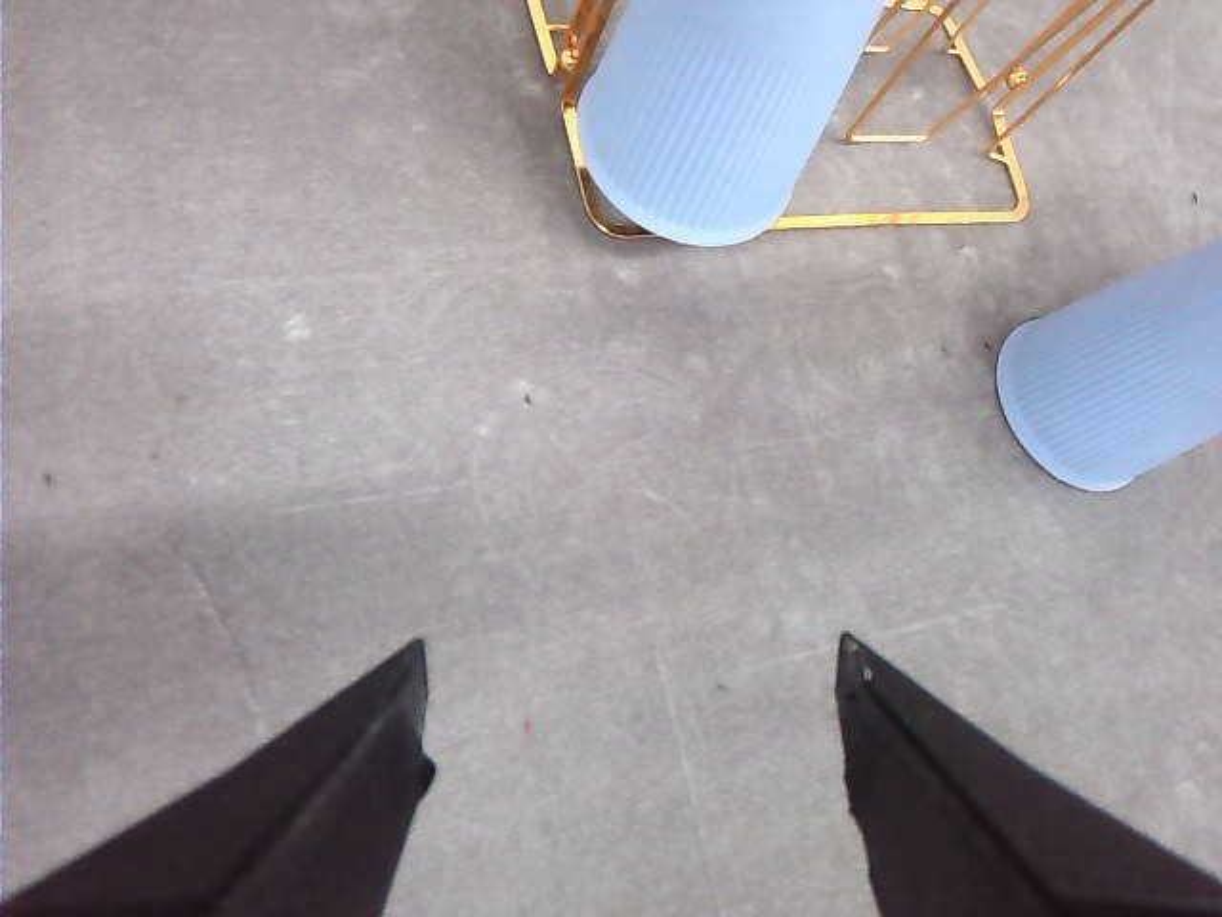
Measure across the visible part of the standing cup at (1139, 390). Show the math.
True span ≈ 7.5 cm
Edges: (1096, 292), (1170, 460)
Apparent span = √((1170 − 1096)² + (460 − 292)²) = 184 px
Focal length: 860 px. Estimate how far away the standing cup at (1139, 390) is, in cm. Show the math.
Distance from the camera = focal length × true span / apparent span = 860 × 7.5 / 184 = 35.1 cm
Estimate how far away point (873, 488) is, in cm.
35.0
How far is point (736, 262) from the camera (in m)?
0.364
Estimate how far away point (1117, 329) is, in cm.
34.1
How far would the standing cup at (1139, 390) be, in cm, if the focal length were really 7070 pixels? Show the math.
Distance from the camera = focal length × true span / apparent span = 7070 × 7.5 / 184 = 288.2 cm
